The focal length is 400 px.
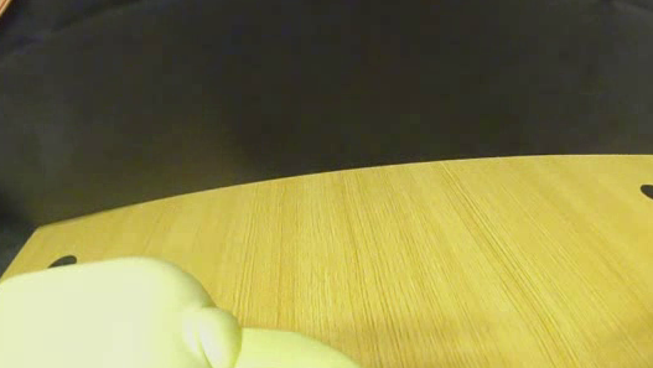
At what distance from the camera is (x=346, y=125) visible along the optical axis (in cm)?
49.3

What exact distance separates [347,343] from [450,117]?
34.6cm

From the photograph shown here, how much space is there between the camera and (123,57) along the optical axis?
40.0cm

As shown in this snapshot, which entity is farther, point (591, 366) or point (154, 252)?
point (154, 252)

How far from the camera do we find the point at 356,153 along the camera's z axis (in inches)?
20.48

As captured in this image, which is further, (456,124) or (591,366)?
(456,124)

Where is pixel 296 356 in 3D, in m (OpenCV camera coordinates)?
(-0.012, 0.065, 0.123)

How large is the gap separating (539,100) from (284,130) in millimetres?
343

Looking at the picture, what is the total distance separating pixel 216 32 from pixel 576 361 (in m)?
0.523

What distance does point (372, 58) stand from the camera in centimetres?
44.5

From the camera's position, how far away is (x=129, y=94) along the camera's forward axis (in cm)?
42.6

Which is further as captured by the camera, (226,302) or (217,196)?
(217,196)

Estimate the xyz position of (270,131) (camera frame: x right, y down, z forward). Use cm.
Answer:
(-7.0, -7.5, 48.7)

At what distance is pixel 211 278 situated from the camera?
1.404 ft

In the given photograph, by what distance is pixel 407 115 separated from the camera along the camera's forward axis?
0.494 meters

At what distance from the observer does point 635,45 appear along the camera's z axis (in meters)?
0.431

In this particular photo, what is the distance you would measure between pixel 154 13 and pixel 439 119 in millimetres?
383
